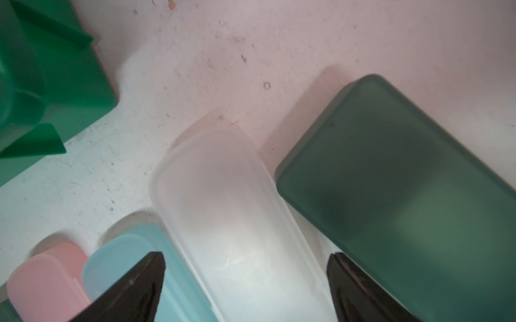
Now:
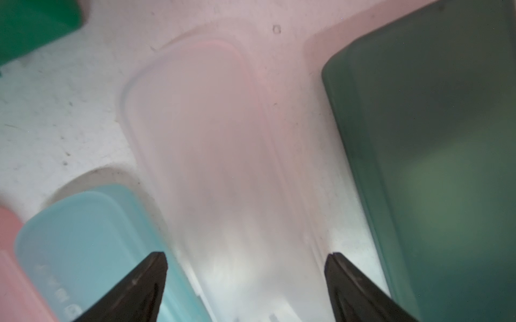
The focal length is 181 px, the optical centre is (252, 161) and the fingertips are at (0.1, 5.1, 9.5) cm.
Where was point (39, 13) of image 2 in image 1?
[87, 107]
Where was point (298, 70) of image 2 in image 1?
[290, 117]
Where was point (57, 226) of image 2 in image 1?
[109, 261]
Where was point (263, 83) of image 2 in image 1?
[260, 133]
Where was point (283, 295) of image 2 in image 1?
out of view
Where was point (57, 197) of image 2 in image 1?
[108, 235]
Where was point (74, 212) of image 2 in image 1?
[119, 250]
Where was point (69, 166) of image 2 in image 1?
[114, 211]
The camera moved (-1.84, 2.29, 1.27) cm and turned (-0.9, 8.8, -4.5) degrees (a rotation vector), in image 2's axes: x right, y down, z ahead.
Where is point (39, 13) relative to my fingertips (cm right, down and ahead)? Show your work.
In image 1: (87, 107)
Lens distortion: small
Without the rotation = (87, 107) rotated by (0.9, -8.8, 4.5) degrees = (32, 78)
Shift in y = 78 - 13 = 65 px
Pixels from centre = 78 - 161 = -83 px
Depth = (focal length * move down - pixels from centre * move ahead) / shift = (181 * 2.29 - (-83) * 1.27) / 65 = (414.49 - (-105.41)) / 65 = 519.9 / 65 = 8.0 cm
Right of the camera ≈ -9.4 cm
Down from the camera ≈ -6.1 cm
From the fingertips = (right, down, depth) - fingertips = (-9.4, -6.1, 8.0) - (0.1, 5.1, 9.5) = (-9.5, -11.2, -1.5) cm
Would closing now pinch that exact spot? no
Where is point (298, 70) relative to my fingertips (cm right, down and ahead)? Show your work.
In image 1: (290, 117)
Lens distortion: small
Without the rotation = (290, 117) rotated by (0.9, -8.8, 4.5) degrees = (265, 117)
Shift in y = 117 - 70 = 47 px
Pixels from centre = 117 - 161 = -44 px
Depth = (focal length * move down - pixels from centre * move ahead) / shift = (181 * 2.29 - (-44) * 1.27) / 47 = (414.49 - (-55.88)) / 47 = 470.37 / 47 = 10.0 cm
Right of the camera ≈ 2.6 cm
Down from the camera ≈ -4.7 cm
From the fingertips = (right, down, depth) - fingertips = (2.6, -4.7, 10.0) - (0.1, 5.1, 9.5) = (2.5, -9.8, 0.5) cm
Would closing now pinch that exact spot? no
